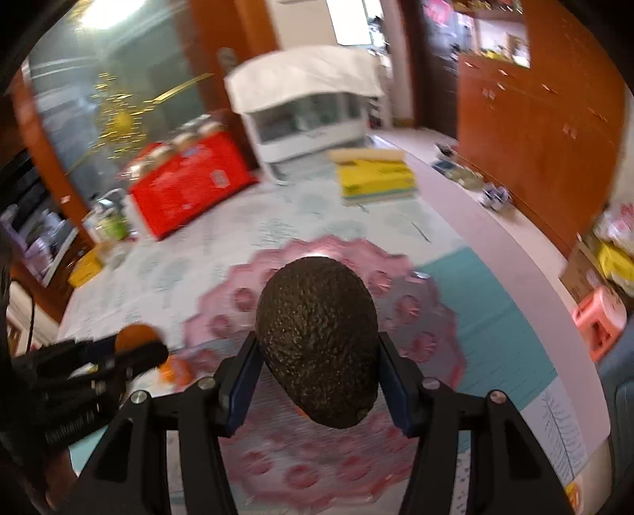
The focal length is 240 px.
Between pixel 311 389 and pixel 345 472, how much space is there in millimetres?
125

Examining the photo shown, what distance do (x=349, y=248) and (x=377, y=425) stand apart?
18.4cm

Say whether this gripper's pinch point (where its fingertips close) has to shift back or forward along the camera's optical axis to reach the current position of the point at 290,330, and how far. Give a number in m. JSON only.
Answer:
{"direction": "back", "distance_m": 0.039}

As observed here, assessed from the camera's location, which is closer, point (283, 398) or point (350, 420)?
point (350, 420)

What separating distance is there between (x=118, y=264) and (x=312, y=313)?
68.8cm

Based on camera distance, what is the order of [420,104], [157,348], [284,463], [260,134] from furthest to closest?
[420,104] > [260,134] > [284,463] > [157,348]

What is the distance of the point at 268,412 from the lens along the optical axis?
0.704 feet

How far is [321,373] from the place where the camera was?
0.282 ft

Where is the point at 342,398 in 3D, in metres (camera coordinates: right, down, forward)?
(0.010, 0.049, 0.085)

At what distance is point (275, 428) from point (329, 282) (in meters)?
0.19

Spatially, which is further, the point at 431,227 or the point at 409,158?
the point at 409,158

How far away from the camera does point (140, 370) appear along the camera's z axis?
11.0 centimetres

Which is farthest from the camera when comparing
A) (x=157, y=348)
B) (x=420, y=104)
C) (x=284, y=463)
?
(x=420, y=104)

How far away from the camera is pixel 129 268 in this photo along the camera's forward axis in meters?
0.48

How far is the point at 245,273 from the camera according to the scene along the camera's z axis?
0.910 feet

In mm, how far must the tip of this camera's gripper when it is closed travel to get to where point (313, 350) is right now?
43

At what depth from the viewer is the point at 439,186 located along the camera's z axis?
1.351 ft

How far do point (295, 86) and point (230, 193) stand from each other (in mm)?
317

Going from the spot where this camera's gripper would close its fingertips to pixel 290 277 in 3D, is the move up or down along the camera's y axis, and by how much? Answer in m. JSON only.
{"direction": "up", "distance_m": 0.035}

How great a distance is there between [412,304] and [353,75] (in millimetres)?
434

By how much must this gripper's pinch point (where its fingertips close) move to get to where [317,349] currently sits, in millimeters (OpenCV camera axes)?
(-1, -8, -43)

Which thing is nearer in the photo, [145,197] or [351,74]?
[351,74]

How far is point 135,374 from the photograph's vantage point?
0.347 ft

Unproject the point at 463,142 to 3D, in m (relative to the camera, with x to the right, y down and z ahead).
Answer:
(1.247, -1.112, 1.580)

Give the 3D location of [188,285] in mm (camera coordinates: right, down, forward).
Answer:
(-225, 22, 381)

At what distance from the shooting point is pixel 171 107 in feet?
1.52

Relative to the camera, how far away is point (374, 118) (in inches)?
102.61
